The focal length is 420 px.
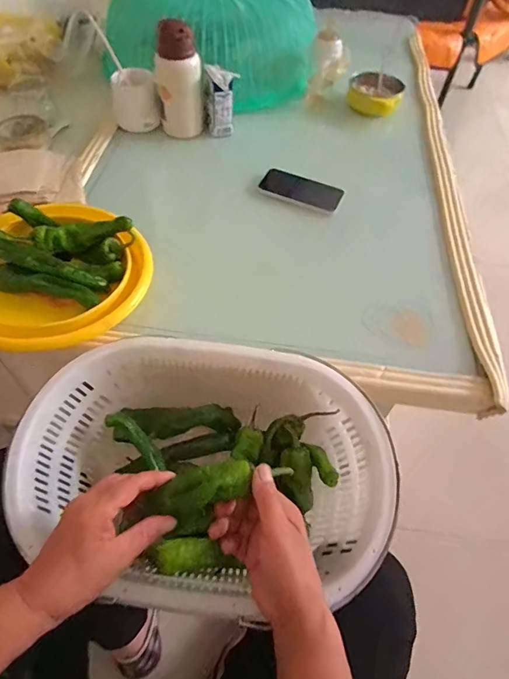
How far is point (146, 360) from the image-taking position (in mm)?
528

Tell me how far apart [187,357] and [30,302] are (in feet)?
0.778

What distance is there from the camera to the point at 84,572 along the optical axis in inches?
13.02

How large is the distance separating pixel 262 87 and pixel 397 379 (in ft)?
2.366

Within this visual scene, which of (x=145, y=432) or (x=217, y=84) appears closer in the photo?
(x=145, y=432)

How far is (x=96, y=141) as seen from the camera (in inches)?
31.75

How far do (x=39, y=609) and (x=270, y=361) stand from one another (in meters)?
0.324

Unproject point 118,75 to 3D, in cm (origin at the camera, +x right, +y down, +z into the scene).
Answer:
(-25.2, -49.0, 78.4)

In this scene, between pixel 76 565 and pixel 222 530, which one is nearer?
pixel 76 565

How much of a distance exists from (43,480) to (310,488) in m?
0.307

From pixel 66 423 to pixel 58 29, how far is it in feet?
2.826

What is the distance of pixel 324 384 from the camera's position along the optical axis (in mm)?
509

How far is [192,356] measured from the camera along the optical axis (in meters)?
0.525

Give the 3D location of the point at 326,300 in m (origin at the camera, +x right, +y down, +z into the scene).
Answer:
(0.123, -0.067, 0.729)

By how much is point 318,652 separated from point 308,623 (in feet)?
0.064

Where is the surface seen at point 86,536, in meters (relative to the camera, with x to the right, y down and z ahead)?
(-0.134, 0.157, 0.337)

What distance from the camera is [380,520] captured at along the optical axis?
16.37 inches

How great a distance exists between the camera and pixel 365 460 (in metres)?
0.474

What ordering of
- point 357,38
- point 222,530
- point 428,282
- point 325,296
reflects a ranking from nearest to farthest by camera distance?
point 222,530, point 428,282, point 325,296, point 357,38

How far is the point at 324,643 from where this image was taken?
0.317 metres

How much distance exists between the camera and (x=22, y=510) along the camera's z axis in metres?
0.404

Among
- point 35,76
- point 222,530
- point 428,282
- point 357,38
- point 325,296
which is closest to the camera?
point 222,530

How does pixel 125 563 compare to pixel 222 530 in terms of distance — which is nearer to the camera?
pixel 125 563
